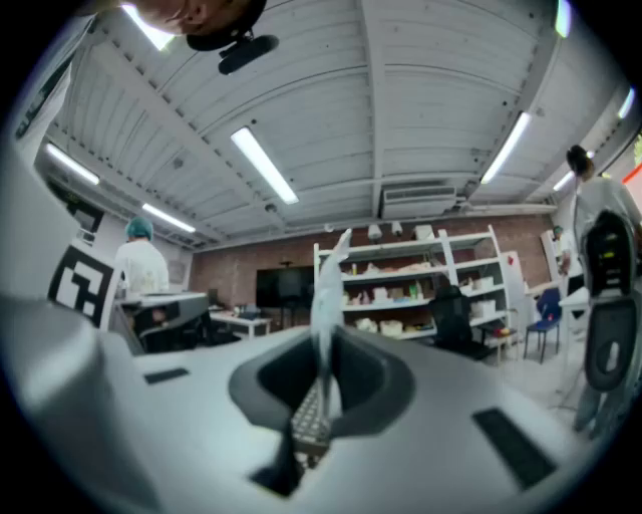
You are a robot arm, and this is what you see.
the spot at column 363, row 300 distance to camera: 2045 mm
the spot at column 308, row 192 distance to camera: 2126 mm
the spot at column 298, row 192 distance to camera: 2158 mm
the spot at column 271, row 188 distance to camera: 2295 mm
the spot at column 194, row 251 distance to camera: 4057 mm
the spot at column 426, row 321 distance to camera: 2093 mm
